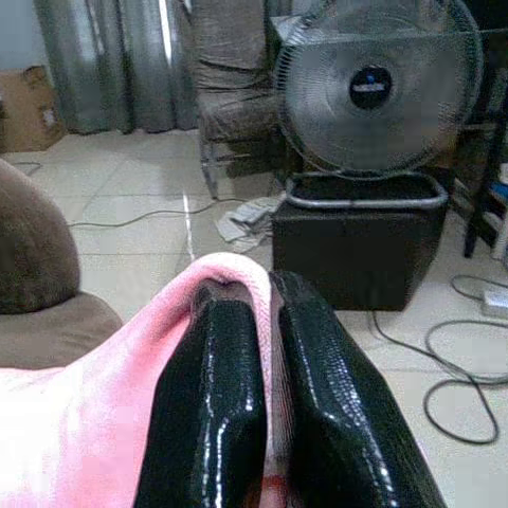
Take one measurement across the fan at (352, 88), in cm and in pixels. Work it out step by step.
Physical size ≈ 43.9 cm
Endpoints: (275, 88), (478, 88)
Size in pixels = 478 - 275 = 203 px
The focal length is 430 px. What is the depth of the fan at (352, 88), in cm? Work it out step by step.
Depth = focal length · physical size / size in pixels = 430 · 43.9 / 203 = 93.0 cm
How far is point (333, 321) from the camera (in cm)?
7.5
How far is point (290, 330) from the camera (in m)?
0.073
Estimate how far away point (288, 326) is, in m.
0.074
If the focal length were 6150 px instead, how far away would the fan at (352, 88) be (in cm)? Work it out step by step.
Depth = focal length · physical size / size in pixels = 6150 · 43.9 / 203 = 1330.0 cm
